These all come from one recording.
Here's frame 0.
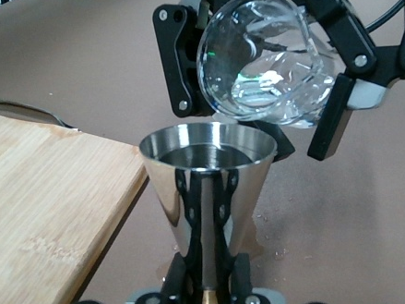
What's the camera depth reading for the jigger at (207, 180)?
About 10.5 cm
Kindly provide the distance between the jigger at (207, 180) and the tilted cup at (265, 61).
About 8.5 cm
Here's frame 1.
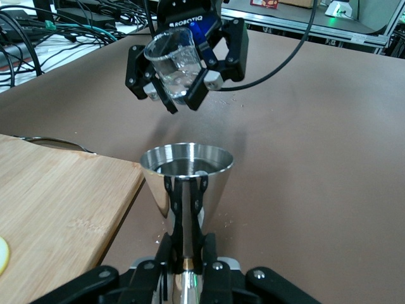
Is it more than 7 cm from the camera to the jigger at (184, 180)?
Yes
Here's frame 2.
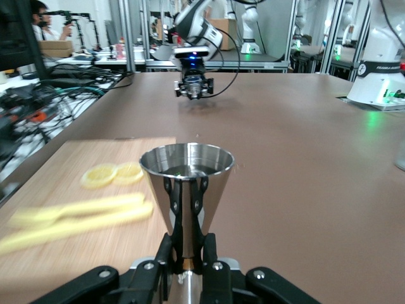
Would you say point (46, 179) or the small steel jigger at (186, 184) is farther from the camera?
Point (46, 179)
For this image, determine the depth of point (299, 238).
About 31.6 cm
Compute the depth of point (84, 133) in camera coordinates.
About 61.5 cm
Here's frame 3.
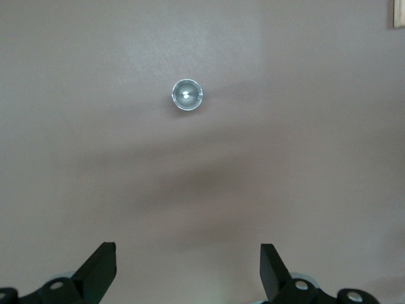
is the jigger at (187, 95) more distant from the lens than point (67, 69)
No
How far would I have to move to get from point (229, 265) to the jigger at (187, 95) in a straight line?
About 43.3 cm
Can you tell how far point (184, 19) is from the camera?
About 45.2 cm
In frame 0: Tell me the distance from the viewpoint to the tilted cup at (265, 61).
About 16.7 cm
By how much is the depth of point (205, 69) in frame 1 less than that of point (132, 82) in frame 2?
96.4 cm
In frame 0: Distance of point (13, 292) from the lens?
About 18.4 cm
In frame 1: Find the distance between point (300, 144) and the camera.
About 39.0 cm
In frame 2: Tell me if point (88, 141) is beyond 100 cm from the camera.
No
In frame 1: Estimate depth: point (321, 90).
About 60.1 cm
